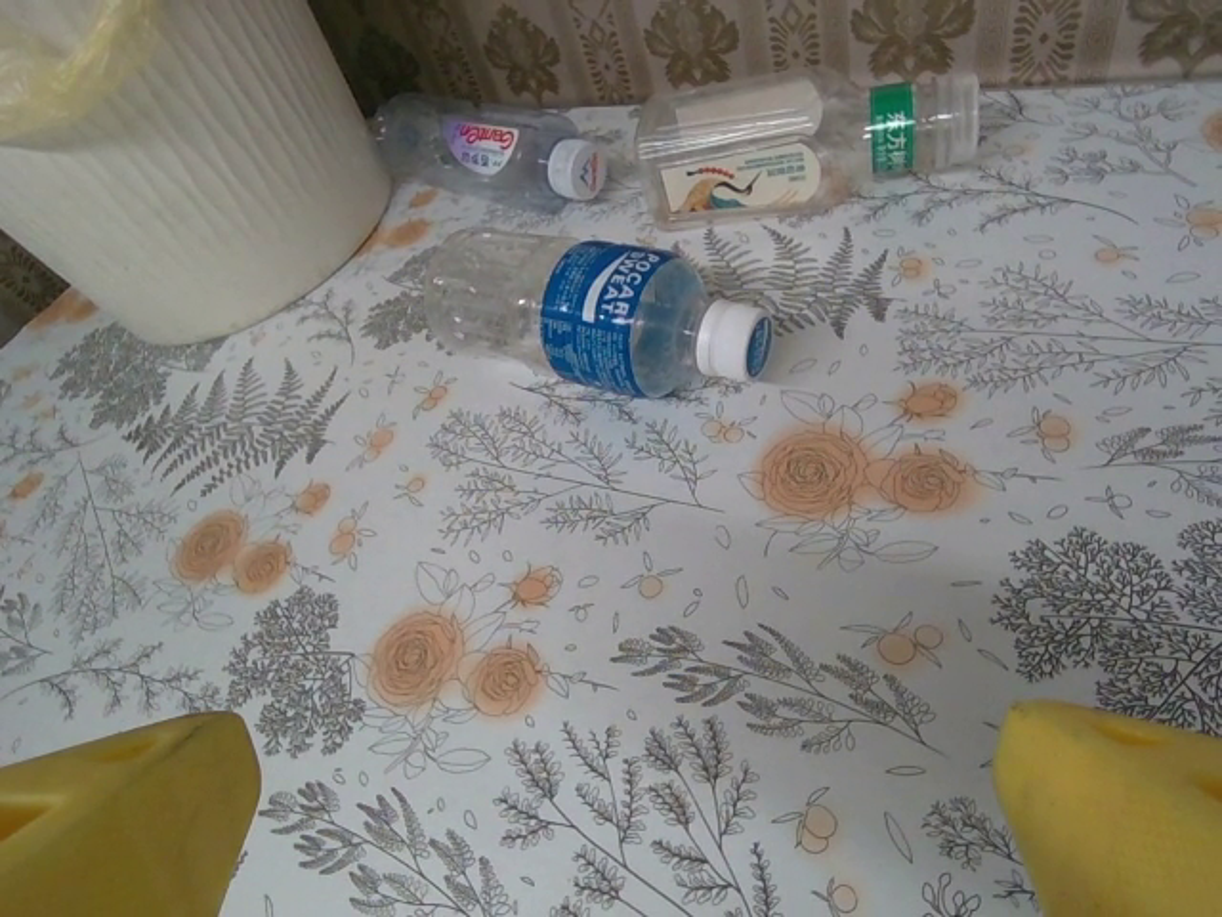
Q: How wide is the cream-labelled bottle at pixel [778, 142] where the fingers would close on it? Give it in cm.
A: 6.8
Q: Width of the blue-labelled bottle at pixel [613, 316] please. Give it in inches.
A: 2.3
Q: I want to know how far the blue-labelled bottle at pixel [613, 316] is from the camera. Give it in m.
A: 0.297
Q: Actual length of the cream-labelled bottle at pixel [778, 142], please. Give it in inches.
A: 6.3
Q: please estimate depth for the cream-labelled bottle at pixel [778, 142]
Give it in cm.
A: 35.6
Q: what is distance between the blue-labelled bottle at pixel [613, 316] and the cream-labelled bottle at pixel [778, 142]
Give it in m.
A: 0.137
